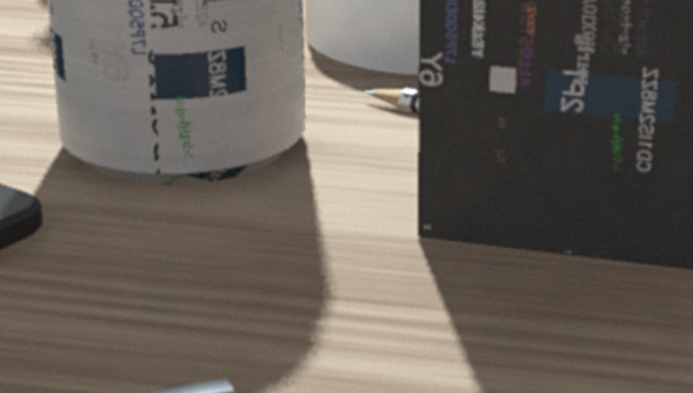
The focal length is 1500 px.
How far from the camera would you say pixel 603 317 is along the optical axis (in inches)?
14.23

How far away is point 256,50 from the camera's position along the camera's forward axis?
16.79 inches

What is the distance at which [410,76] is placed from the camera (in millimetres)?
526

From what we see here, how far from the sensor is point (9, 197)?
411 millimetres

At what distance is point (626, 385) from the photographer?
33.3cm

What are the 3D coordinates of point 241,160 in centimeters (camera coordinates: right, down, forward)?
(-3.0, -1.0, 43.6)

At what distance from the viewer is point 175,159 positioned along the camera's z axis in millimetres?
430

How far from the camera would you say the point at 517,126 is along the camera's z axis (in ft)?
1.25

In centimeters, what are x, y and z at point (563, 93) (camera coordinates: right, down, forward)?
(5.5, -2.6, 37.5)

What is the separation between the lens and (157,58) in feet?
1.37

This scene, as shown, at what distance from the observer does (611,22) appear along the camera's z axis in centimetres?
36.5
